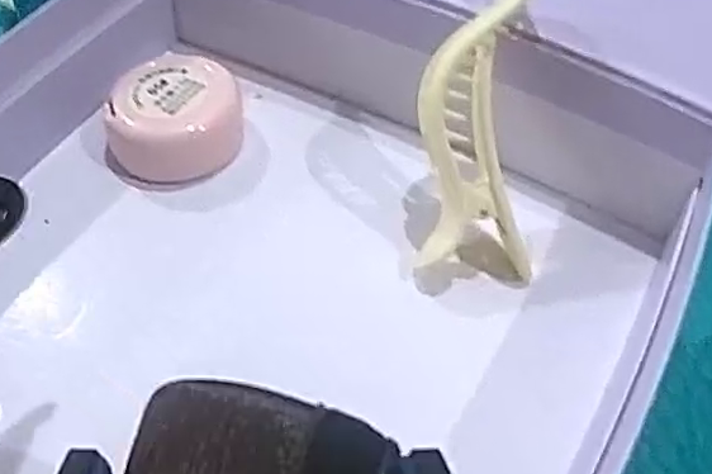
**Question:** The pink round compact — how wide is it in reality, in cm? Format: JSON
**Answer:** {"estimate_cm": 4.9}

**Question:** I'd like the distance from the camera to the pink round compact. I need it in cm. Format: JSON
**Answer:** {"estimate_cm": 27.2}

